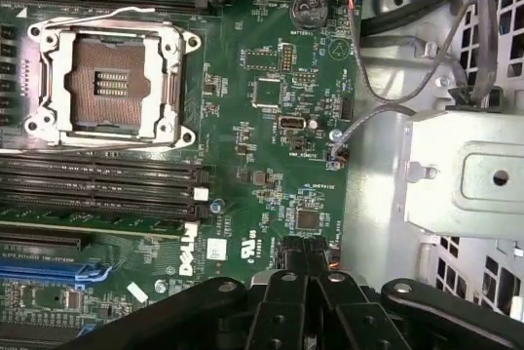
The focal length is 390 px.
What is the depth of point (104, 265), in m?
0.235
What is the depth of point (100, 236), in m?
0.234
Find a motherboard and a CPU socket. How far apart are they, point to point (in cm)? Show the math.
Motherboard: pixel (205, 109), depth: about 22.8 cm
CPU socket: pixel (110, 89), depth: about 22.6 cm
Offset across the image: about 5.7 cm
Depth offset = 22.8 - 22.6 = 0.2 cm
Straight-line distance = sqrt(offset across the image^2 + depth offset^2) = sqrt(5.7^2 + 0.2^2) = 5.7 cm
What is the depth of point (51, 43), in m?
0.220
